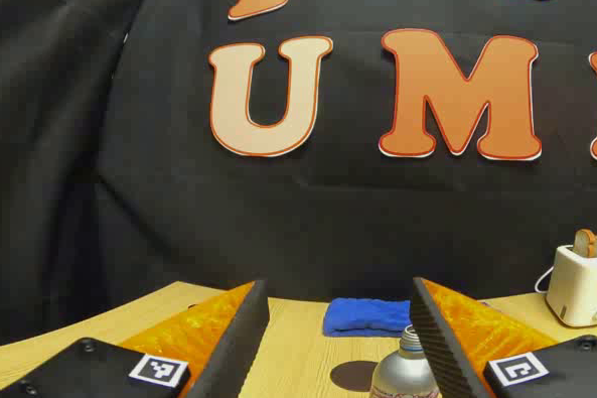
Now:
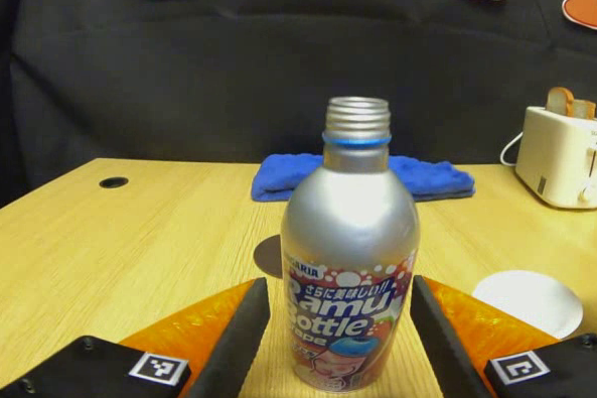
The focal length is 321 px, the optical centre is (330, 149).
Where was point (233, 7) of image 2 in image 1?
[307, 176]
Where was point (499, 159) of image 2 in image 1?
[534, 288]
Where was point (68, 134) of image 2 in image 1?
[149, 256]
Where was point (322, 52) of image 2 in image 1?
[384, 218]
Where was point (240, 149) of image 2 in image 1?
[311, 292]
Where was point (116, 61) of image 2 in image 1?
[204, 208]
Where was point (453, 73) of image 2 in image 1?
[492, 226]
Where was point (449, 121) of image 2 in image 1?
[489, 265]
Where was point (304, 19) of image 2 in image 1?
[369, 190]
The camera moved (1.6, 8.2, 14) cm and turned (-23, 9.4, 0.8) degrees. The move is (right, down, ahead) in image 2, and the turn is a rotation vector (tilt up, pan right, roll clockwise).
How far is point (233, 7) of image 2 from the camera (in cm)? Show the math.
Same point in image 1: (307, 176)
Lens distortion: too large to triangulate
Estimated depth ≈ 49.3 cm
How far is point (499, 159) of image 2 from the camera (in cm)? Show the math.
Same point in image 1: (534, 288)
Lens distortion: too large to triangulate
Estimated depth ≈ 67.6 cm
